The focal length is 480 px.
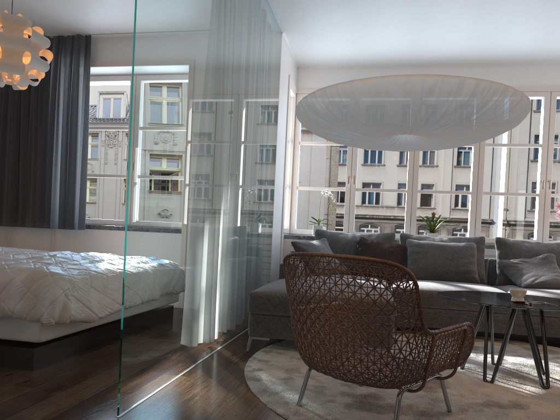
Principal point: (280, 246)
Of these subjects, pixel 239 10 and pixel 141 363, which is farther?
pixel 239 10

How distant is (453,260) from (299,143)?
2.26 metres

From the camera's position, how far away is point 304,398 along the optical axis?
230cm

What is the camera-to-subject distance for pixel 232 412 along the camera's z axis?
2.11 metres

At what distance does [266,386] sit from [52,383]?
1056 mm

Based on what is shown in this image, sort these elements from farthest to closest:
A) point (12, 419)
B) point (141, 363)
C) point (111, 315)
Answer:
point (111, 315), point (141, 363), point (12, 419)

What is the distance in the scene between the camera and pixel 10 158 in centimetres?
516

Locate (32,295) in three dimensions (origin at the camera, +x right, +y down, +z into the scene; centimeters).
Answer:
(-128, 25, 251)

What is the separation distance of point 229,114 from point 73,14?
8.10 feet

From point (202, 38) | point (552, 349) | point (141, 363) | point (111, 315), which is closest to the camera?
point (141, 363)

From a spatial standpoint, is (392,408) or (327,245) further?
(327,245)

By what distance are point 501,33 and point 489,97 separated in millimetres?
2505

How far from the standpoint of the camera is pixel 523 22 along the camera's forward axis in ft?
14.1

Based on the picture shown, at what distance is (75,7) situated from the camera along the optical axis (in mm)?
4430

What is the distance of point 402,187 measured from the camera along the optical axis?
59038 mm

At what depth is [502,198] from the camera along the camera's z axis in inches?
1040

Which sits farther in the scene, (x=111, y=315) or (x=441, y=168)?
(x=441, y=168)

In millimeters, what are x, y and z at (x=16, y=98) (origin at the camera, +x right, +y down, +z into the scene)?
(-2808, -1581, 5158)

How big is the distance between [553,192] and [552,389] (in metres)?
53.1

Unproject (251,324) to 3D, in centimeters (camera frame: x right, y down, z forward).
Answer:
(-19, 52, 324)

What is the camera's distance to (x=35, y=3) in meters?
4.39

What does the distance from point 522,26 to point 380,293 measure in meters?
3.83

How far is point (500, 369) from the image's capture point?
3.04 meters
